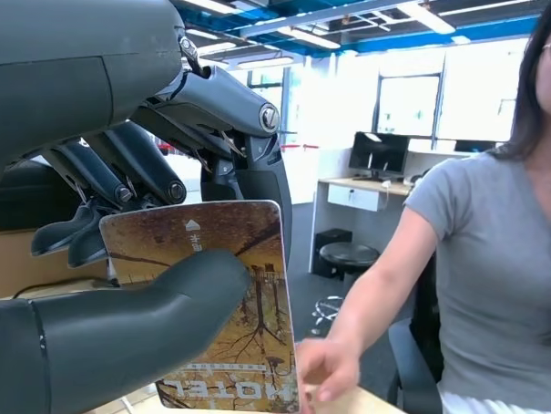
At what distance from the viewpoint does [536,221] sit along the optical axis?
2.064 feet

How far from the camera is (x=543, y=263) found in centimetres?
61.9

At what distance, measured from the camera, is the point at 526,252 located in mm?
626

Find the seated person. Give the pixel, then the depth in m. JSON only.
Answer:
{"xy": [505, 257], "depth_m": 0.634}

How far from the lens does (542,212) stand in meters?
0.630

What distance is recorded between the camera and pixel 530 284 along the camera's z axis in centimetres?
62.3

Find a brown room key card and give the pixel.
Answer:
(246, 358)
